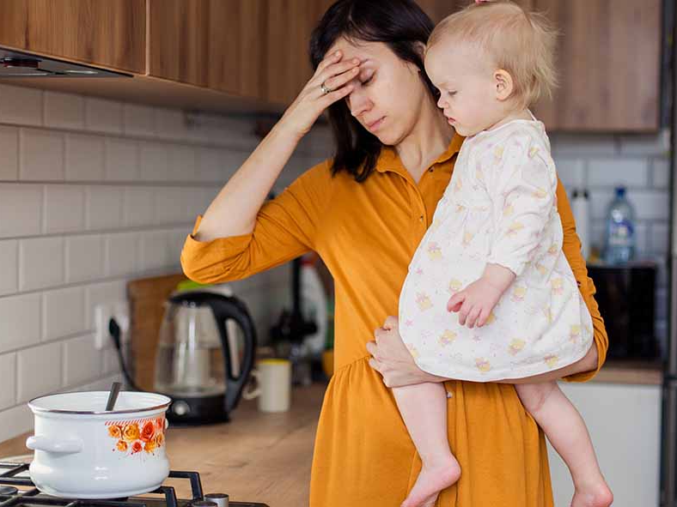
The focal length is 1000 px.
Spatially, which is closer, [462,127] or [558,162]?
[462,127]

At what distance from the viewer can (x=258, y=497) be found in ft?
5.26

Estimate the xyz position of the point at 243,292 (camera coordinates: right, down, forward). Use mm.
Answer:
(-274, 114, 2894)

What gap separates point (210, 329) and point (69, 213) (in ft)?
1.36

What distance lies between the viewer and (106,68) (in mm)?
1500

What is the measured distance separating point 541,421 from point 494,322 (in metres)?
0.22

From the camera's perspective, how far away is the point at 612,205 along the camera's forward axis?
3.14m

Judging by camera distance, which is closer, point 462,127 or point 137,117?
point 462,127

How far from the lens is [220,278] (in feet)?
5.09

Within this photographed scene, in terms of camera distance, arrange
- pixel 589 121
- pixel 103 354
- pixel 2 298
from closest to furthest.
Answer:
pixel 2 298 → pixel 103 354 → pixel 589 121

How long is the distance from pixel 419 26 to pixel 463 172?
282 mm

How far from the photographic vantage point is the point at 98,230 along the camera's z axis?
7.02 ft

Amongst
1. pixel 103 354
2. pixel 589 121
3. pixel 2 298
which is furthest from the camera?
pixel 589 121

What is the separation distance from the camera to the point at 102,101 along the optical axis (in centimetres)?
213

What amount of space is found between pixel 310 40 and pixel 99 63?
1.12ft

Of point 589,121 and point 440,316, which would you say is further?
point 589,121

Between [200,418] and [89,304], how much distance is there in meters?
0.33

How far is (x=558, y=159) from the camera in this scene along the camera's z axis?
10.8ft

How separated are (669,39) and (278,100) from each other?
1366 mm

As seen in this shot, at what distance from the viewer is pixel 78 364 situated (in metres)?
2.09

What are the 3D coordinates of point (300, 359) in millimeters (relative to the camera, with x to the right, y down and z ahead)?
(-103, 288, 2708)

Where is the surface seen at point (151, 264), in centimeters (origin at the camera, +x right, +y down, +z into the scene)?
(-45, 3, 240)

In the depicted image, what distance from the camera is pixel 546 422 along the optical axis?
1455 millimetres
